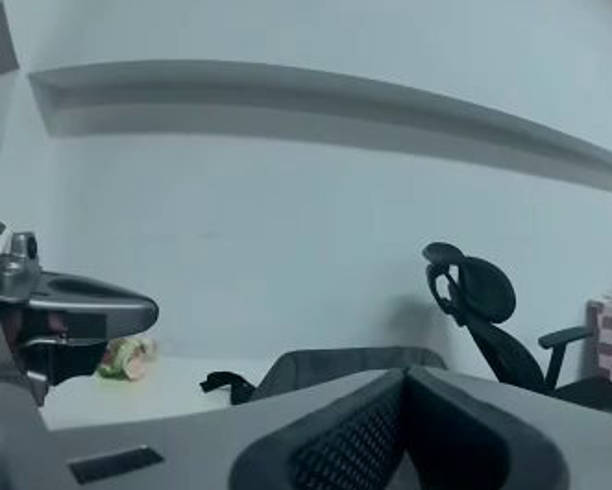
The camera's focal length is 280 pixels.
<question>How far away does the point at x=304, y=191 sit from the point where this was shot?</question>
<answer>83 centimeters or so.</answer>
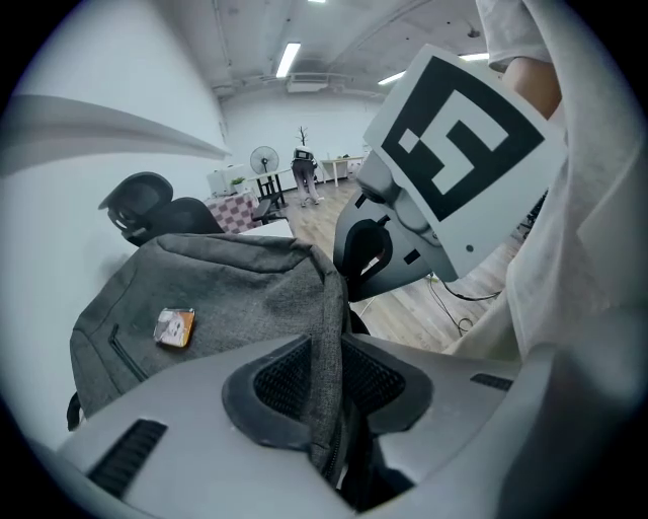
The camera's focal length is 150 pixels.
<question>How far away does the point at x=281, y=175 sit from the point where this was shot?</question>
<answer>388 centimeters or so.</answer>
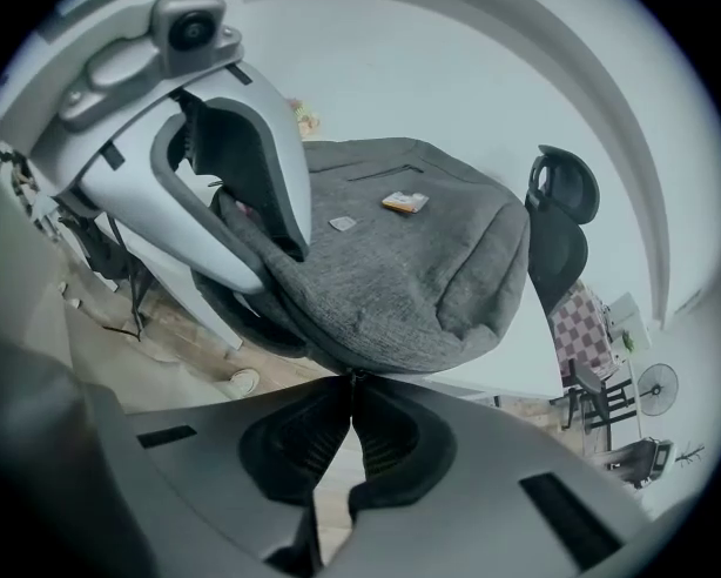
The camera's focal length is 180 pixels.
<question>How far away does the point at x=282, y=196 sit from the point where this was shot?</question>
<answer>8 centimeters or so.</answer>
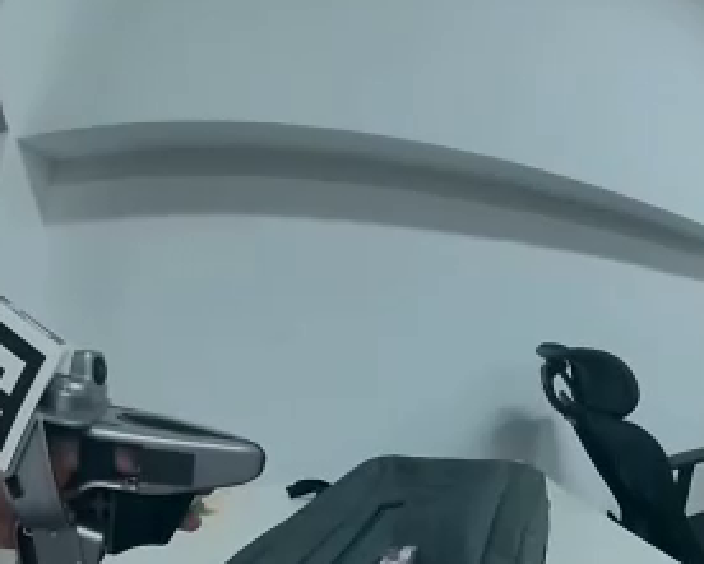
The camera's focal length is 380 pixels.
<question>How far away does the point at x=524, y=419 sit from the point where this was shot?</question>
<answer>96 centimeters or so.</answer>
